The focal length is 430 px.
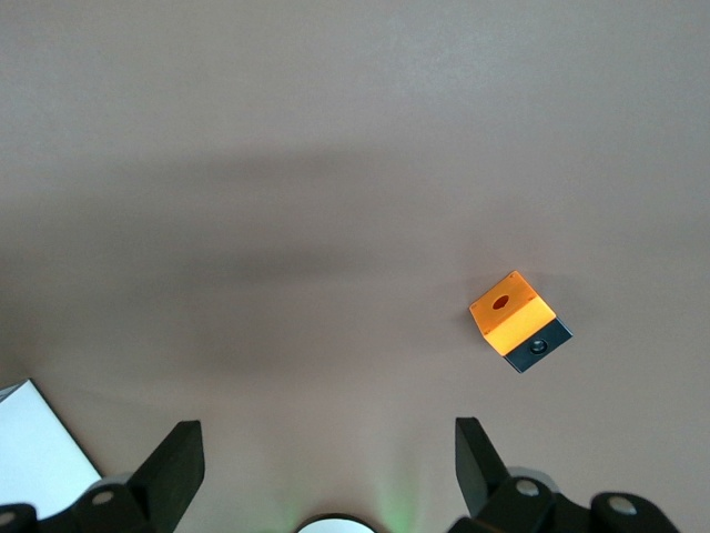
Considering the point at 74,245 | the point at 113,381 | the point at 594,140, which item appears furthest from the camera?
the point at 113,381

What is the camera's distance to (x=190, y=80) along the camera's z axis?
43.5 cm

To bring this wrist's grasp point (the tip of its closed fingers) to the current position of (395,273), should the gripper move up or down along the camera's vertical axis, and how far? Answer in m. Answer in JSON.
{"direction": "up", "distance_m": 0.053}

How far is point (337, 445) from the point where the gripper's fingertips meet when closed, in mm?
472

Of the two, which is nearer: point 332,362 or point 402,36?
point 402,36

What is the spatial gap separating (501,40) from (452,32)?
1.94 inches

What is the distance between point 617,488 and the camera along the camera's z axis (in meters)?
0.612

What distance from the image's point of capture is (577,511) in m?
0.102

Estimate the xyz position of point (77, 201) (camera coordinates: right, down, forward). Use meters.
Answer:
(-0.318, -0.076, 0.482)

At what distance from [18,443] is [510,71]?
0.707m

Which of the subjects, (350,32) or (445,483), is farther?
(445,483)

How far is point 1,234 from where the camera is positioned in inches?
19.61

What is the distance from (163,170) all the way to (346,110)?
210 millimetres

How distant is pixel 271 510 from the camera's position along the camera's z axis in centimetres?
64.6

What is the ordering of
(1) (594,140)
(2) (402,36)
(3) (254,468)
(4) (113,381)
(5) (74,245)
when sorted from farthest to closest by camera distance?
1. (3) (254,468)
2. (4) (113,381)
3. (5) (74,245)
4. (1) (594,140)
5. (2) (402,36)

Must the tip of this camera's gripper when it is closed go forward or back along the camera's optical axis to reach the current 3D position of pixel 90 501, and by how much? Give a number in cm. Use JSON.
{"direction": "back", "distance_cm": 6.1}

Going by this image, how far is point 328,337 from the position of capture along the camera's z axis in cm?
53.5

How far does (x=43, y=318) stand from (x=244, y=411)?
27.9cm

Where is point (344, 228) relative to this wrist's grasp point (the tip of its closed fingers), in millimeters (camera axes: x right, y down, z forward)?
(-4, -105, 322)

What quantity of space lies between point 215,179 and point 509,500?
0.443m

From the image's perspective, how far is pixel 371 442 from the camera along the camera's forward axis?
593 mm

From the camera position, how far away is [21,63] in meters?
0.433

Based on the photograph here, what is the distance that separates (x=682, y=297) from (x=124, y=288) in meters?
0.669

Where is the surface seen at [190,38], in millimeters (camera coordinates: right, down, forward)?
(-166, -227, 421)

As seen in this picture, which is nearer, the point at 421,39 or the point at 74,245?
the point at 421,39

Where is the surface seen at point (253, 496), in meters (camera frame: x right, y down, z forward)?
(-0.156, 0.341, 0.637)

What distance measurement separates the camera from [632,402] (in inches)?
21.98
